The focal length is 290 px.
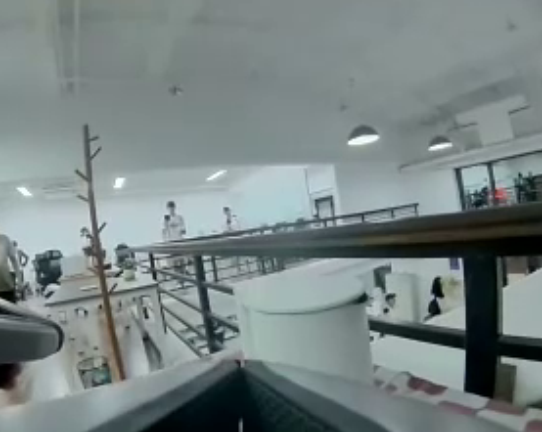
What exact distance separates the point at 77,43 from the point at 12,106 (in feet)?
5.396

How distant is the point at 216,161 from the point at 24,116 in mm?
3099

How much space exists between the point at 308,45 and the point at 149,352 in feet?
14.713

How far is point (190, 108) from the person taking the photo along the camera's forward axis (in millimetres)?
4505

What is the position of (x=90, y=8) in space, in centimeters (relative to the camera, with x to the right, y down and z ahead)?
(-187.6, -223.4, 243.1)

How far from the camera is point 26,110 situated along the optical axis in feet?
10.934

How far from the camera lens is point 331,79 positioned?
5.015 meters

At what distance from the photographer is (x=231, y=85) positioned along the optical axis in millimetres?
4667

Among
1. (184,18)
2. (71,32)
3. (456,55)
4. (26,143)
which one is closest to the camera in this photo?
(71,32)

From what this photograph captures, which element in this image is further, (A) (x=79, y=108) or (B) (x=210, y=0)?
(A) (x=79, y=108)

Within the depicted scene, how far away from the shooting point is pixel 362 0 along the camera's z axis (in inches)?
125.16

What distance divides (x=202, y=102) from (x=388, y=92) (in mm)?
3700

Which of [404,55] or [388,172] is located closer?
[404,55]

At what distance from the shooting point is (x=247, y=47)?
389.7 centimetres

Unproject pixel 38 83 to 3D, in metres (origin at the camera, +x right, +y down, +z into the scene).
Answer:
(-3.085, -1.813, 3.078)

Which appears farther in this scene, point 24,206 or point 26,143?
point 24,206

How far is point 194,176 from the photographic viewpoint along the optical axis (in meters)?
5.670

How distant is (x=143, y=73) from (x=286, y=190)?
3.462m

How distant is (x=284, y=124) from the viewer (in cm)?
527.1

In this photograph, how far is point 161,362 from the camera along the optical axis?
2255mm

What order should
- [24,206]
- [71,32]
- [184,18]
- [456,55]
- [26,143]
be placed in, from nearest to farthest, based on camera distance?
[71,32] → [184,18] → [26,143] → [456,55] → [24,206]

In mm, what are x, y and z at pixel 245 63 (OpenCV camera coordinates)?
(-371, -2378, 4281)

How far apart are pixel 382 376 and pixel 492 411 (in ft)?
0.702
